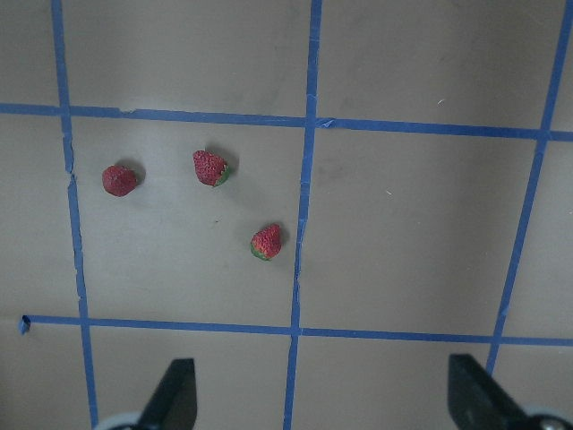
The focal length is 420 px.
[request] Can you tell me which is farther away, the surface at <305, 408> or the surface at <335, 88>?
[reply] The surface at <305, 408>
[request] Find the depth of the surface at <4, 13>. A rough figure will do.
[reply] 38 cm
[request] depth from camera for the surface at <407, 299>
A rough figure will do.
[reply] 47 cm
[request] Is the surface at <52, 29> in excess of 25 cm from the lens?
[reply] Yep
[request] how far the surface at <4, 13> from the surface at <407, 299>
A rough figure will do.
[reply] 50 cm
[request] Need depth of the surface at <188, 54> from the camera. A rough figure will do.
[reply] 39 cm
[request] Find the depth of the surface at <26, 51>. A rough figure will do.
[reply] 39 cm
